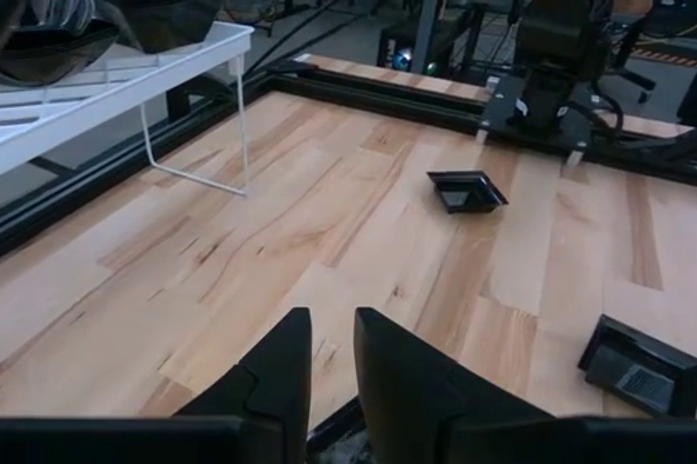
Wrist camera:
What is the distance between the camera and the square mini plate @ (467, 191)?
17.5 inches
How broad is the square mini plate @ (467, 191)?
2.4 inches
